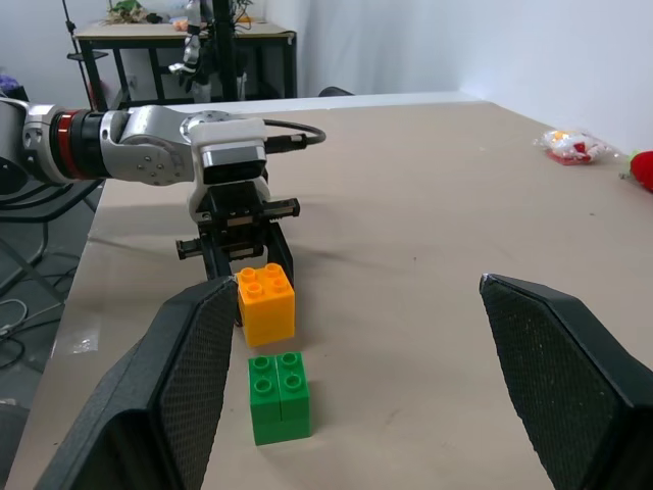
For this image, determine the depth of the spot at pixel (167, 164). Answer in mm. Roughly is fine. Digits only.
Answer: 337
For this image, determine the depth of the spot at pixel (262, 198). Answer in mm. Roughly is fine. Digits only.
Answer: 319
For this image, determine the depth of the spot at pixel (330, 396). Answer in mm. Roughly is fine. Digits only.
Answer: 246
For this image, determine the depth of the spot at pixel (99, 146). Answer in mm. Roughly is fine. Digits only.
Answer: 329
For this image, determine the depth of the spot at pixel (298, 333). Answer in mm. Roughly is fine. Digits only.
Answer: 289
